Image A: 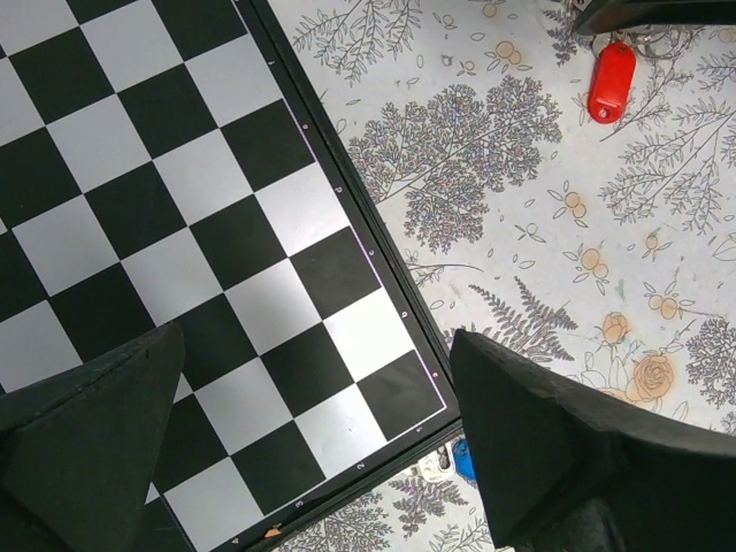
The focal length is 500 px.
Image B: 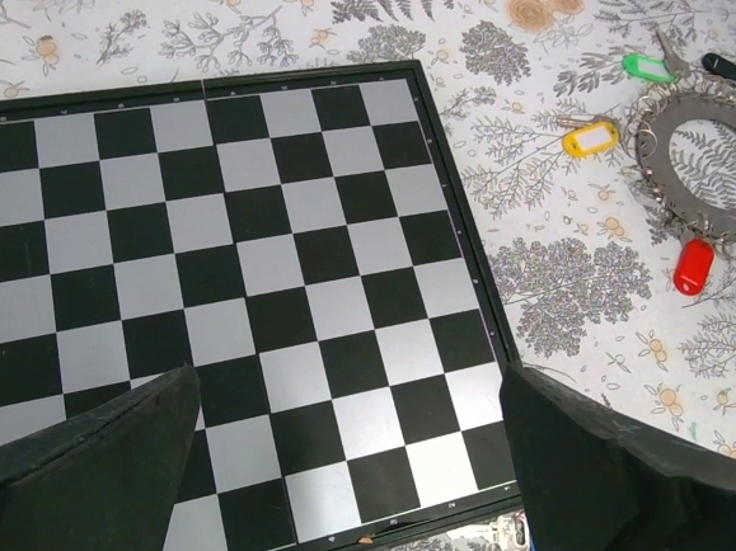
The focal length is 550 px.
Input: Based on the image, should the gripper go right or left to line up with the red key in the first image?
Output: Right.
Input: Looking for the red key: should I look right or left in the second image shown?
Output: Right.
